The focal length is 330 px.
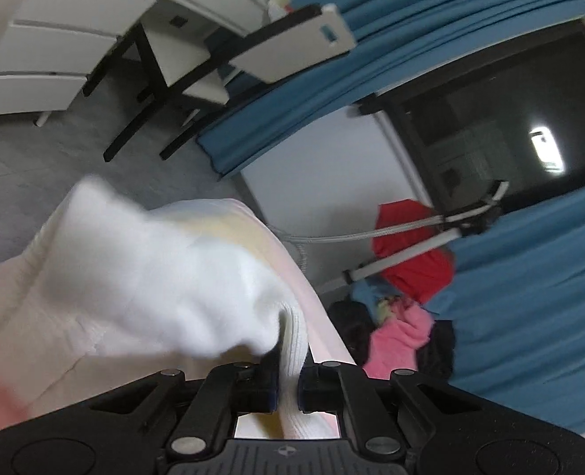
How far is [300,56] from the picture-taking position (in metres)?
1.120

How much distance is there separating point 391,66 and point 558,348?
174.0cm

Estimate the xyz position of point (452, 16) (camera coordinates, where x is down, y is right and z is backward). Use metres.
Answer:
(-1.197, 0.835, -1.308)

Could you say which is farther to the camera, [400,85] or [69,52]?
[400,85]

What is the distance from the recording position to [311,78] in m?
1.610

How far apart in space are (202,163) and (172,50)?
0.726 metres

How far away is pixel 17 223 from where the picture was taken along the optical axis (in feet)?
2.489

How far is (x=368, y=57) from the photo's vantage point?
152.5 centimetres

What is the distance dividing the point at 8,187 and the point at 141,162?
65.6 cm

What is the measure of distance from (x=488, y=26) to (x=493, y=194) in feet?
3.486

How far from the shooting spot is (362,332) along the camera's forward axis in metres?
1.282

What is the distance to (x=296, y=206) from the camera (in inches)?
73.28

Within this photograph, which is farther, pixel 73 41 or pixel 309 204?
pixel 309 204

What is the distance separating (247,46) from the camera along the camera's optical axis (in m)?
0.957

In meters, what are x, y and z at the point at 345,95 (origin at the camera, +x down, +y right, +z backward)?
(-0.737, 0.270, -1.582)

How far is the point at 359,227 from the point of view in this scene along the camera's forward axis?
1749mm

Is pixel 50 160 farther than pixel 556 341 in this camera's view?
No
